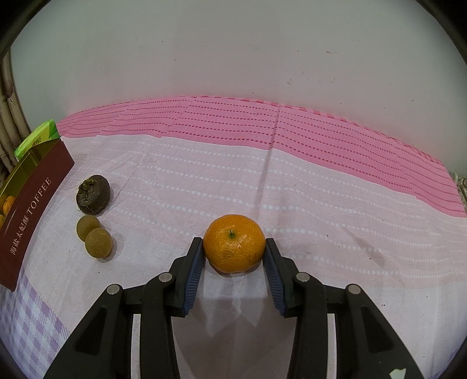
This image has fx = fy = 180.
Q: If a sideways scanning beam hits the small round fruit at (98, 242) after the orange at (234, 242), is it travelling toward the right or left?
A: left
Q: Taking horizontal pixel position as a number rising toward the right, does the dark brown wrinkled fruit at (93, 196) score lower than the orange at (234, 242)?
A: yes
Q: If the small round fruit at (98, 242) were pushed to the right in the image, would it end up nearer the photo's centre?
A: yes
